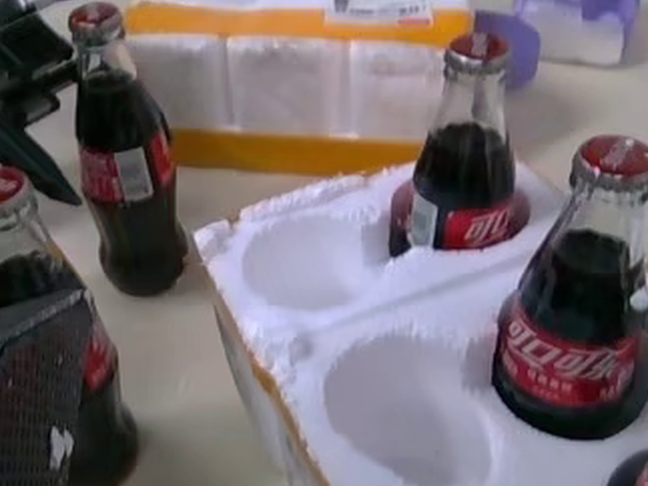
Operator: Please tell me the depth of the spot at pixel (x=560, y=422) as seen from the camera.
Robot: Roughly 302 mm from the viewpoint.
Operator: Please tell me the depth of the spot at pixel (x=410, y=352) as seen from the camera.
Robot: Roughly 328 mm from the viewpoint.
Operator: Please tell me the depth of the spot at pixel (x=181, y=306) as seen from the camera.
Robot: Roughly 468 mm from the viewpoint.
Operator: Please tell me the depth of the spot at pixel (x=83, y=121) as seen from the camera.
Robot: Roughly 408 mm from the viewpoint.
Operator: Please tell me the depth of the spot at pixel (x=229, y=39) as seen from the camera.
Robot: Roughly 516 mm from the viewpoint.
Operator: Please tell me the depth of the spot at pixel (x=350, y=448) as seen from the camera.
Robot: Roughly 284 mm from the viewpoint.
